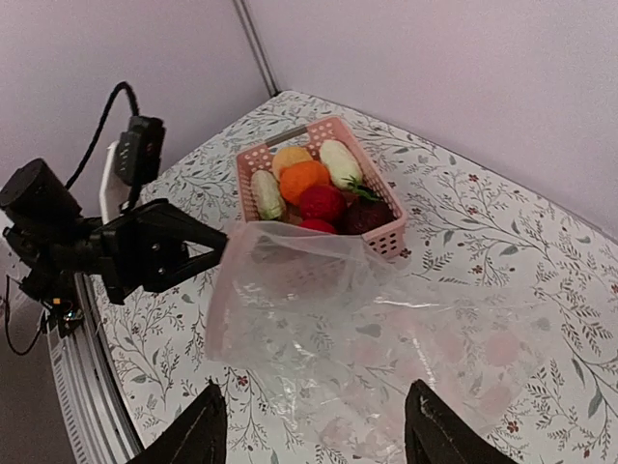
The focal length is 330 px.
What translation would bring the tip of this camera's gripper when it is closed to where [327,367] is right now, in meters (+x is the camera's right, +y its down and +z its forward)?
(0.021, 0.119, 0.291)

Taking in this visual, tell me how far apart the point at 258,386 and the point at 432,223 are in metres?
0.34

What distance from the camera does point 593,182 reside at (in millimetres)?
361

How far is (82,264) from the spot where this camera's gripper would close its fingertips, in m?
0.27

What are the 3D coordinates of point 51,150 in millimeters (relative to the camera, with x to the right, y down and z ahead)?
(-617, -190, 603)

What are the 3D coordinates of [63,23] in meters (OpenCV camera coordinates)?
(-0.540, -0.450, 0.478)

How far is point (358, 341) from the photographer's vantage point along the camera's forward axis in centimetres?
39.6

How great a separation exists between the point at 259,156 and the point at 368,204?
256 mm

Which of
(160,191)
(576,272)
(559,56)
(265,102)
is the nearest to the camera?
(559,56)

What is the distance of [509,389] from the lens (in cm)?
30.2

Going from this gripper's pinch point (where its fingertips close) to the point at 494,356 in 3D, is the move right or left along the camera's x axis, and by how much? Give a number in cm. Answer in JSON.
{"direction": "right", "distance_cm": 22.0}

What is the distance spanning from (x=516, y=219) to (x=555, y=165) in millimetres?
111

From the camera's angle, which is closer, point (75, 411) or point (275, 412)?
point (275, 412)

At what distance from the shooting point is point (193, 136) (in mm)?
853

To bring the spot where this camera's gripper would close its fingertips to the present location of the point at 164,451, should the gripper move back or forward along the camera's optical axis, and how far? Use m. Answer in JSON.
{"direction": "back", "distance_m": 0.037}

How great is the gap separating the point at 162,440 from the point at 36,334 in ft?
2.57

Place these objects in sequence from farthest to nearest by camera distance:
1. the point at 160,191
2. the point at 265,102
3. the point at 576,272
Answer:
the point at 265,102 > the point at 160,191 > the point at 576,272

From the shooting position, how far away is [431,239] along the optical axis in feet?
1.51

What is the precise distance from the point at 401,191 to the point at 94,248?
45.5 centimetres

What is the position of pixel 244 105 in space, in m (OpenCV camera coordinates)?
(-0.193, -0.365, 0.912)

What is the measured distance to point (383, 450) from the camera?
30.3 cm

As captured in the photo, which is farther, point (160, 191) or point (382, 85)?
point (160, 191)

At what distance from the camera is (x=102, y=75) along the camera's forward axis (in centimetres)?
60.8

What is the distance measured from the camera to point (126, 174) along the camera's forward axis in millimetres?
228

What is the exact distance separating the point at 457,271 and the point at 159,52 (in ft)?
2.61

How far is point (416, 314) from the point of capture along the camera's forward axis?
398mm

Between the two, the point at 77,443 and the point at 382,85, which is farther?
the point at 382,85
